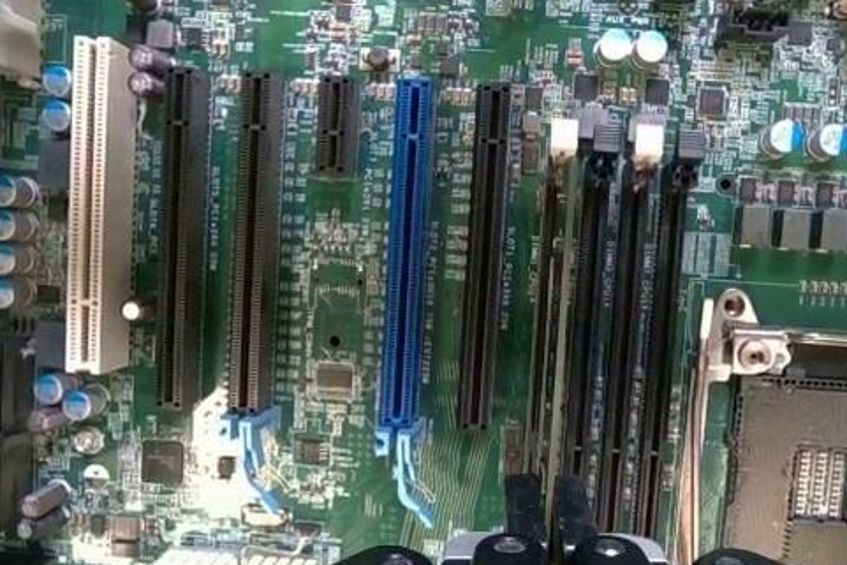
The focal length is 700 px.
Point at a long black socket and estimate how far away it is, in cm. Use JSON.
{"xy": [490, 249], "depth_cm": 18.2}
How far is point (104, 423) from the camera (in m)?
0.191
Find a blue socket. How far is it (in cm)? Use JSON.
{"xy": [404, 249], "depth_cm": 17.9}
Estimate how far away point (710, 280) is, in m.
0.185
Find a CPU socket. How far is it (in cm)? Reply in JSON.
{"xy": [826, 467], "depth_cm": 18.7}
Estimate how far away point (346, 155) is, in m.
0.180
